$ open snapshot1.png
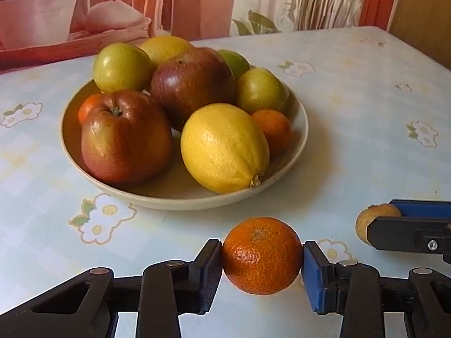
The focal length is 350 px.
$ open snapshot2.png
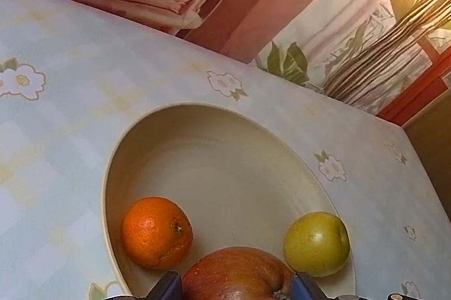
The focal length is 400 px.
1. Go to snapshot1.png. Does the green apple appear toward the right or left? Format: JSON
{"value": "left"}
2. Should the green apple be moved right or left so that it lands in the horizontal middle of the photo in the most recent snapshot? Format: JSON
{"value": "left"}
